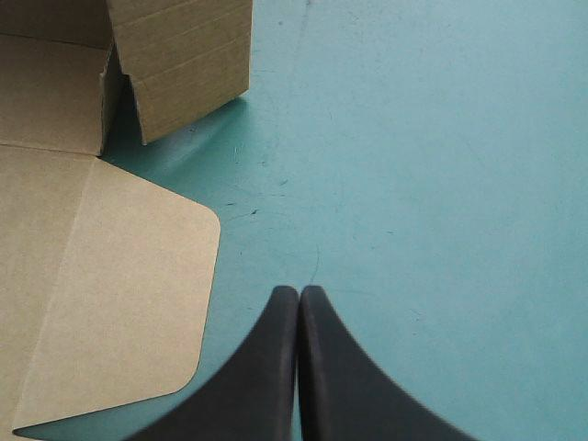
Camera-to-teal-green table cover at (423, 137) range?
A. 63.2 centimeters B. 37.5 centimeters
B
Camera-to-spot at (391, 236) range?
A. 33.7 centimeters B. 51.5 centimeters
A
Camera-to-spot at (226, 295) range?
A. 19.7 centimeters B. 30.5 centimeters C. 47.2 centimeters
B
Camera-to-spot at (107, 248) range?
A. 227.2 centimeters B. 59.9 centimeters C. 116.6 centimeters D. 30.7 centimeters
D
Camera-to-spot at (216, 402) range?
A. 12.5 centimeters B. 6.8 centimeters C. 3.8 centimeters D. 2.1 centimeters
B
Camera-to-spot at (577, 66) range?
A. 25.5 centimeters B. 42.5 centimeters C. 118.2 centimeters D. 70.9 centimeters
B
